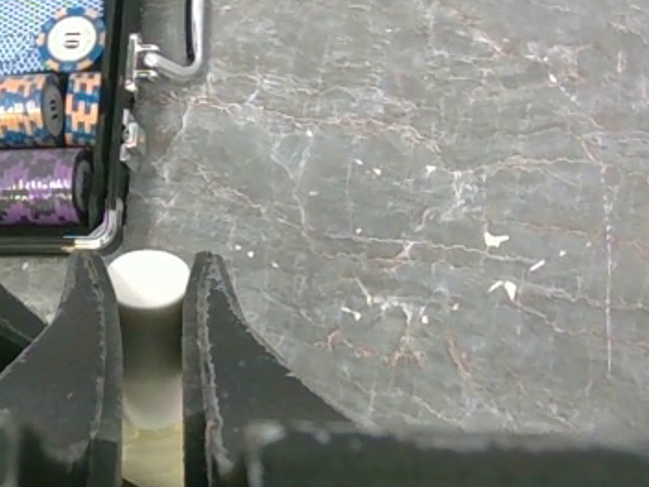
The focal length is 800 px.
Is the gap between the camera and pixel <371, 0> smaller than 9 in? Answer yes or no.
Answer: no
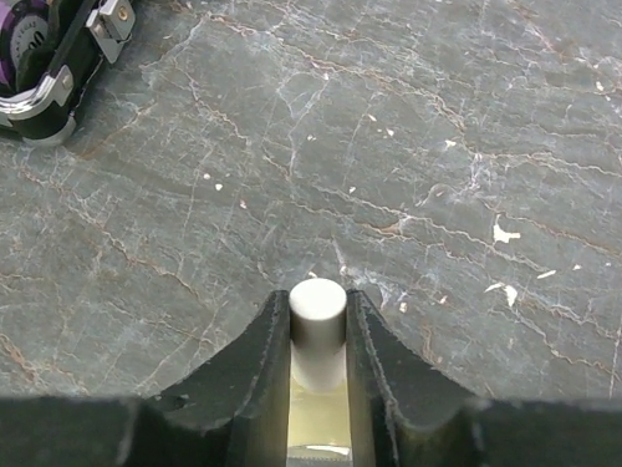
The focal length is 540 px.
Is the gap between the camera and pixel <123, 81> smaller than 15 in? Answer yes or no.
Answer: yes
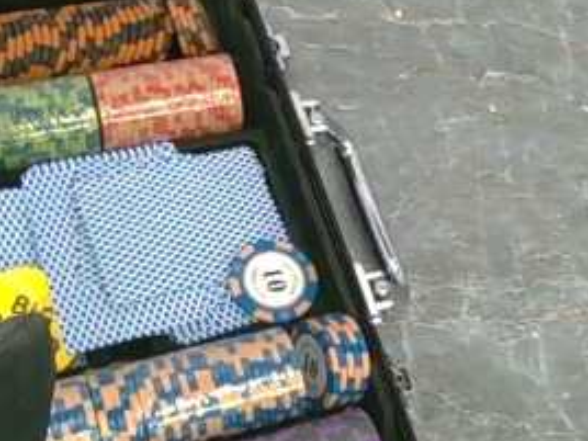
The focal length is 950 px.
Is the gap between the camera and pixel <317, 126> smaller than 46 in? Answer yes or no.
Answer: yes
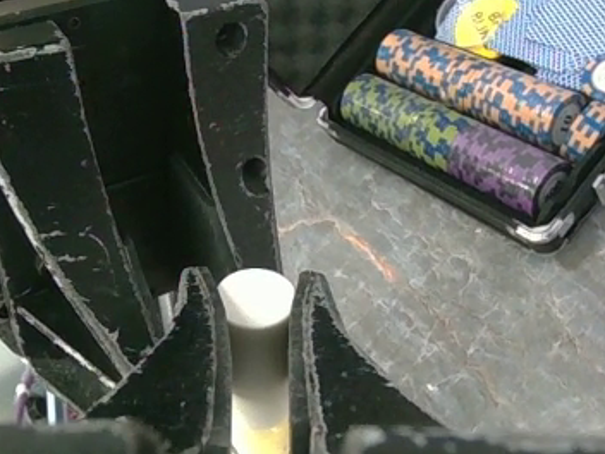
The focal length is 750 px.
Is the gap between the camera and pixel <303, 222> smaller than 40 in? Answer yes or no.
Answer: yes
